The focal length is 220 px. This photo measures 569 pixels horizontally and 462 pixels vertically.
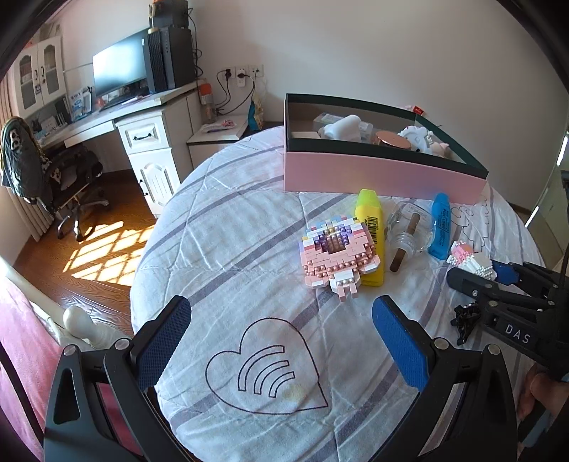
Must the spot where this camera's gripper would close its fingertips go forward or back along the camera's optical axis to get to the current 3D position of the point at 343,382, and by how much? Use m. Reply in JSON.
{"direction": "back", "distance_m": 0.031}

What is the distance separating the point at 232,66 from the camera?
1012mm

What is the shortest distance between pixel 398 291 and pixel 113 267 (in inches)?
52.66

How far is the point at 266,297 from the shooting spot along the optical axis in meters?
0.139

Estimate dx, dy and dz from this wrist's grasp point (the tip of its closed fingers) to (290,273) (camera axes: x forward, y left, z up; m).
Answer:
(0.022, -0.008, 0.007)

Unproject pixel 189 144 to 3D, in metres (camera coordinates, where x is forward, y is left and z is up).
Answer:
(1.023, 0.478, 0.475)

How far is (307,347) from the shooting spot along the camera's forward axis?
115 mm

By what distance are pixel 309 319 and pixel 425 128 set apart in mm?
266

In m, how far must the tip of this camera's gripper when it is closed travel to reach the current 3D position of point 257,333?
0.029

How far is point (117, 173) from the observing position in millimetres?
1609

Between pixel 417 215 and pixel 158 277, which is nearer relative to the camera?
pixel 158 277

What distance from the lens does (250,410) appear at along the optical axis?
0.292ft

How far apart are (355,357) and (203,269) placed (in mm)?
120

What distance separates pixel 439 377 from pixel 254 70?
4.729ft

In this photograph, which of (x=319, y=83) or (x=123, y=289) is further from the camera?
(x=319, y=83)

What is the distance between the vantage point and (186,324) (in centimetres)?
9.8

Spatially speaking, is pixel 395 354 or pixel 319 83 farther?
pixel 319 83

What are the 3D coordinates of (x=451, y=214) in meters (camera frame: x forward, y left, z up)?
(0.205, -0.209, 0.024)

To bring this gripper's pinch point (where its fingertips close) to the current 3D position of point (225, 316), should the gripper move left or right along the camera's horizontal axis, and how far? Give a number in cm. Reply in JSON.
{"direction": "left", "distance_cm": 3.4}

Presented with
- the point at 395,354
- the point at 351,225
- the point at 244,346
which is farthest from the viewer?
the point at 351,225

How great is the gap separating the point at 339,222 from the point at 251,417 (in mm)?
138

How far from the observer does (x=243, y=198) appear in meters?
0.209

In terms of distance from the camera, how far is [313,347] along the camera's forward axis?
0.115 metres

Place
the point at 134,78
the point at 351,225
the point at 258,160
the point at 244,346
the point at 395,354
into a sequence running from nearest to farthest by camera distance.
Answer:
the point at 395,354 → the point at 244,346 → the point at 351,225 → the point at 258,160 → the point at 134,78

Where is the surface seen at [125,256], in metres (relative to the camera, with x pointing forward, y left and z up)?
(1.034, 0.890, -0.126)

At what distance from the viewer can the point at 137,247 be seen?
1.081m

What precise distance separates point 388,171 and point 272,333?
0.190 meters
